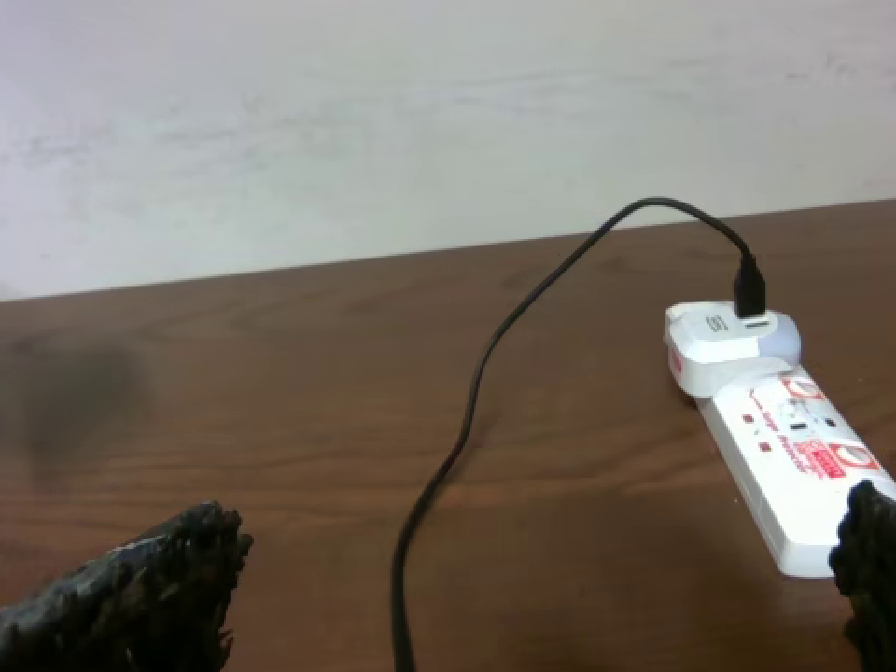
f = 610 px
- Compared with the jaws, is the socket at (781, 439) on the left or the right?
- Right
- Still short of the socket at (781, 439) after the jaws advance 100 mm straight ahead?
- Yes
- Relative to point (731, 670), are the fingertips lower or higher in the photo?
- Higher
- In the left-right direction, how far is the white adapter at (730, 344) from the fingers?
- 111 mm right
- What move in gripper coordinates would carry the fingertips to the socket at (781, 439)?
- 130 mm right / 105 mm down / 185 mm forward
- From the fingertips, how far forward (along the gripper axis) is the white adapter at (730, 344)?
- 225 mm
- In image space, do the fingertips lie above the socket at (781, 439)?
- No
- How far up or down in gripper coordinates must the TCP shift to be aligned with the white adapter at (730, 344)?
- 70 mm down
